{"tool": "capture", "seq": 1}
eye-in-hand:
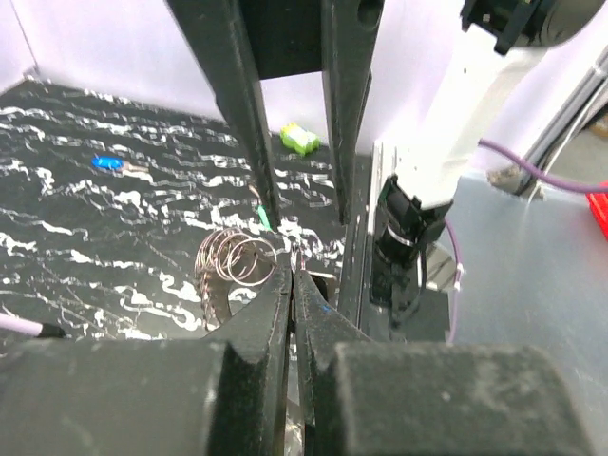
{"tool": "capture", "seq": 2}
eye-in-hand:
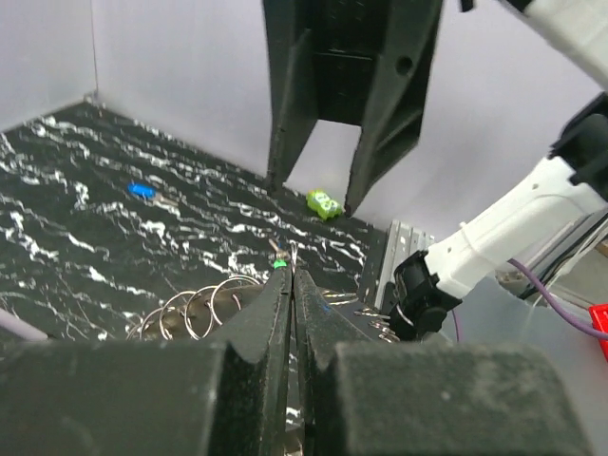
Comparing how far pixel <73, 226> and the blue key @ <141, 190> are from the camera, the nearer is pixel <73, 226>.
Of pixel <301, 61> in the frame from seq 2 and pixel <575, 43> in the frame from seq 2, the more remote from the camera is pixel <575, 43> in the frame from seq 2.
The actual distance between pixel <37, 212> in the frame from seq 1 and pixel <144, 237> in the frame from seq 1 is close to 165 mm.
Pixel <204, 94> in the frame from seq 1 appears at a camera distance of 759 mm.
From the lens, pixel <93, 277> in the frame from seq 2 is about 510 mm away.
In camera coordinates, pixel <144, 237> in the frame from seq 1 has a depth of 539 mm.
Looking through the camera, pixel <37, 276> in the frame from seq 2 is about 486 mm away.
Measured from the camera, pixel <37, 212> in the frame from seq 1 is 541 mm away.
